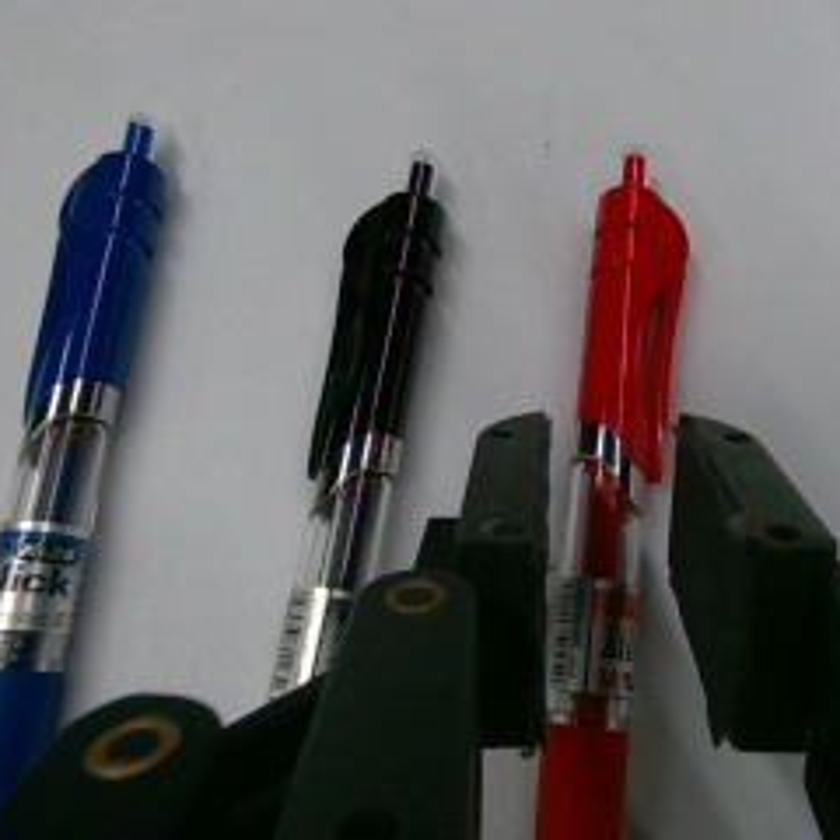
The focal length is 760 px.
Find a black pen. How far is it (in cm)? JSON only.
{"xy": [393, 253], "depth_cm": 12.7}
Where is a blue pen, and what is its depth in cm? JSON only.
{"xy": [8, 701], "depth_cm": 10.3}
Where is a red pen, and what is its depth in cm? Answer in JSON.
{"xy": [642, 246], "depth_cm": 12.8}
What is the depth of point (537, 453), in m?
0.087
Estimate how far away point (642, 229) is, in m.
0.129
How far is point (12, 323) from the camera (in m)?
0.133
